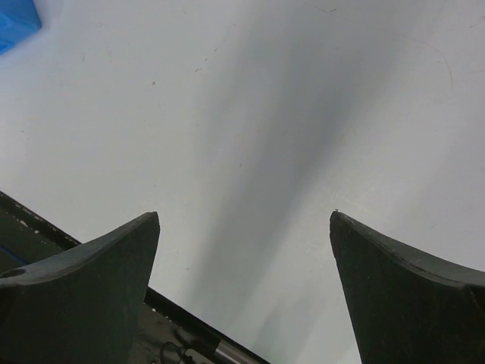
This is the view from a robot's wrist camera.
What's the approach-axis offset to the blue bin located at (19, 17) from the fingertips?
Looking down the gripper's axis, the fingertips are behind the blue bin located at (19, 17) by 29.0 cm.

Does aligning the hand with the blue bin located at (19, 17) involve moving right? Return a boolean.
false

